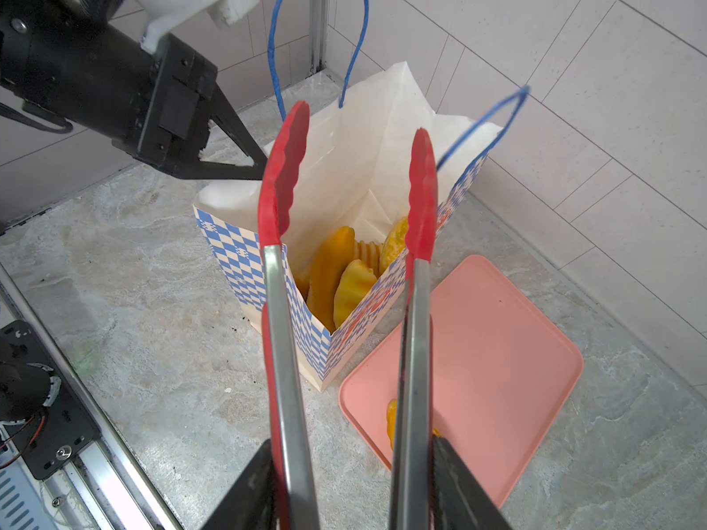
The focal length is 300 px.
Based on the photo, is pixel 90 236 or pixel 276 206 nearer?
pixel 276 206

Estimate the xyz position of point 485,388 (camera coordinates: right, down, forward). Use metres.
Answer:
(0.215, 0.191, 0.473)

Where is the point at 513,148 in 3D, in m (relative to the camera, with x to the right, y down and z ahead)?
(0.299, -0.201, 0.572)

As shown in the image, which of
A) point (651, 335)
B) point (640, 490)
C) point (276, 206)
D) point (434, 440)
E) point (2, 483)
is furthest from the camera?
point (651, 335)

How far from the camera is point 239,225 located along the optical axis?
0.28m

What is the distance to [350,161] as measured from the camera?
1.271 feet

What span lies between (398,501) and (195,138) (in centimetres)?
23.0

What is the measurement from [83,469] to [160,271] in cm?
26.2

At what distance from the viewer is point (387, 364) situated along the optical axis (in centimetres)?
46.7

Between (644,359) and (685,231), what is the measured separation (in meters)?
0.24

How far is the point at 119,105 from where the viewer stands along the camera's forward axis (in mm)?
184

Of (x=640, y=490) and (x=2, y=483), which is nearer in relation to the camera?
(x=2, y=483)

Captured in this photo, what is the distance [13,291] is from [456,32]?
0.80 metres

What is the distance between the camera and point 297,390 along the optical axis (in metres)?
0.08

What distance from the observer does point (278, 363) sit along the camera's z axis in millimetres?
81

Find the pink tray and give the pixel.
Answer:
(495, 349)

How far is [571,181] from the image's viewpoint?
532mm

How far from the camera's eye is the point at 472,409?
17.96 inches
